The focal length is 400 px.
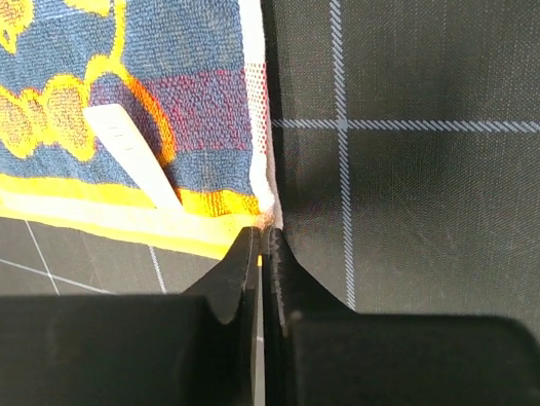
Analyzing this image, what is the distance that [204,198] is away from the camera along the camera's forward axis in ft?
0.51

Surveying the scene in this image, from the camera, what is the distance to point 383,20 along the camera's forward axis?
10.6 cm

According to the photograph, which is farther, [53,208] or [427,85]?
[53,208]

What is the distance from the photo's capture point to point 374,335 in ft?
0.11

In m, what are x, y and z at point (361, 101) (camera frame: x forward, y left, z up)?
(0.120, -0.028, 0.031)

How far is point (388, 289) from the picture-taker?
0.15m

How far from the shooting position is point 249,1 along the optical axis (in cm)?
11.4

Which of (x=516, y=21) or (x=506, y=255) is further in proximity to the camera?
(x=506, y=255)

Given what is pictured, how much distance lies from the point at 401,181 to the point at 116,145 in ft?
0.34

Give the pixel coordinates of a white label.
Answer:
(139, 159)

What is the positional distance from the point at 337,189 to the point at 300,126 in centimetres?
2.5

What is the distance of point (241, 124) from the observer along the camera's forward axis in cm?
13.2

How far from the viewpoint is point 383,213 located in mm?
134

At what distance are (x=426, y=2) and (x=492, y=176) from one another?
0.05m

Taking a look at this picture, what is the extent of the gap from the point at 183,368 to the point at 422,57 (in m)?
0.10

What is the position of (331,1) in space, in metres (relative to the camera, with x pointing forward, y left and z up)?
(0.111, -0.017, 0.057)

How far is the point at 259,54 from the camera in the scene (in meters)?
0.12

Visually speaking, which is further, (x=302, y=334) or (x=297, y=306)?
(x=297, y=306)
